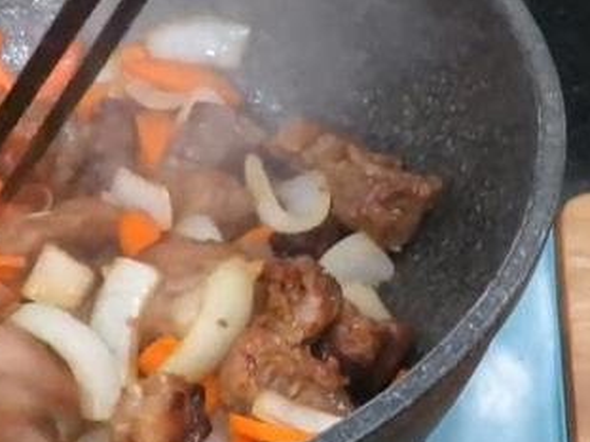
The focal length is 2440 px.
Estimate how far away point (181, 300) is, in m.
0.722
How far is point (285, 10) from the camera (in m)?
0.805
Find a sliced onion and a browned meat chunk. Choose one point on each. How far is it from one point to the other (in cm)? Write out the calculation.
Sliced onion: pixel (217, 319), depth ≈ 71.5 cm
Browned meat chunk: pixel (0, 435), depth ≈ 66.4 cm
Gap across the image ≈ 6.3 cm
Depth gap = 71.5 - 66.4 = 5.1 cm
Straight-line distance = sqrt(gap across the image^2 + depth gap^2) = sqrt(6.3^2 + 5.1^2) = 8.1 cm
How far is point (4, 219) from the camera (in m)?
0.750
